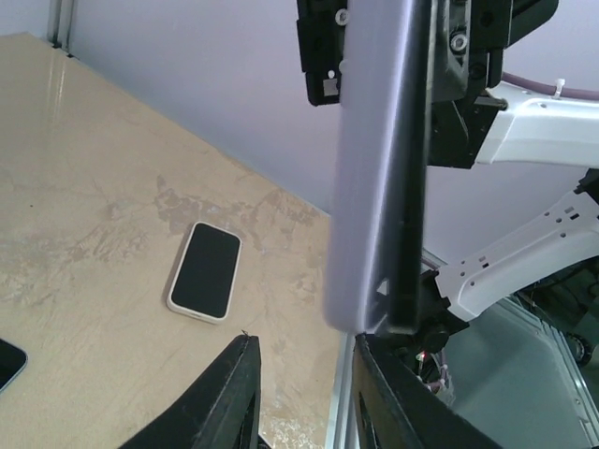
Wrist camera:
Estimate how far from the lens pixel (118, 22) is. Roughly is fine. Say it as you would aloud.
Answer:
sixty-seven centimetres
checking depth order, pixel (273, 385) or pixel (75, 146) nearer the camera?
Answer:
pixel (273, 385)
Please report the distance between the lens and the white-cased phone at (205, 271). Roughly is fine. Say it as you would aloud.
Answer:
forty-eight centimetres
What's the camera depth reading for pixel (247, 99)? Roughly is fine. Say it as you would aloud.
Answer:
seventy centimetres
